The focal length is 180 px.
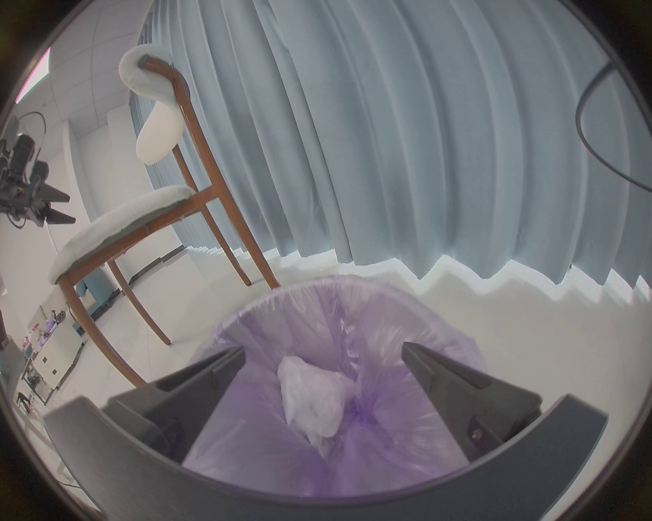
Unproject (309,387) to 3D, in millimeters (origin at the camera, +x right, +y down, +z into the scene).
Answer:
(-18, 148, 177)

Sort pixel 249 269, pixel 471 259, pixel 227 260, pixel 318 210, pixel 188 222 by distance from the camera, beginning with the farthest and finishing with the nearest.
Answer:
1. pixel 188 222
2. pixel 227 260
3. pixel 249 269
4. pixel 318 210
5. pixel 471 259

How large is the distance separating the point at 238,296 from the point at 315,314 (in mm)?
611

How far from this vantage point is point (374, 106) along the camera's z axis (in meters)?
0.33

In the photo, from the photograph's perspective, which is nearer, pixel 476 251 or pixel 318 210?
pixel 476 251

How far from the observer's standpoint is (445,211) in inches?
16.01

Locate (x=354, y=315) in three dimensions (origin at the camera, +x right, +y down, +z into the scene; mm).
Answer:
(29, 54, 167)

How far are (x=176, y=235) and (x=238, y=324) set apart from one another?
11.095ft

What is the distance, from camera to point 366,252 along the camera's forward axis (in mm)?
537

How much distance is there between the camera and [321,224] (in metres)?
0.66

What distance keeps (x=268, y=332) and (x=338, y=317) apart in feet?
0.29

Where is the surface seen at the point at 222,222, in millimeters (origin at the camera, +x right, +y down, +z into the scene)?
(-648, -243, 1004)

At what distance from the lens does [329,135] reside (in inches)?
14.93

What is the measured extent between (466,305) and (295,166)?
0.64 meters

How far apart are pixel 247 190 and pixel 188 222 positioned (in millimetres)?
1408

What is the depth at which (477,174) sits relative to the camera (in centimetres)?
27.3

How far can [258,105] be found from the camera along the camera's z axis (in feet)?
1.41

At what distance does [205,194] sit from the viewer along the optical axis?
323 millimetres

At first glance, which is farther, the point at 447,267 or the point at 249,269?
the point at 249,269

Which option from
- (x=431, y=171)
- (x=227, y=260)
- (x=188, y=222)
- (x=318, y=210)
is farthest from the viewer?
(x=188, y=222)

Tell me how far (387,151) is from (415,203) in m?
0.15

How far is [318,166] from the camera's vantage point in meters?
0.44

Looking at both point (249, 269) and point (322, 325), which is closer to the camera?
point (322, 325)
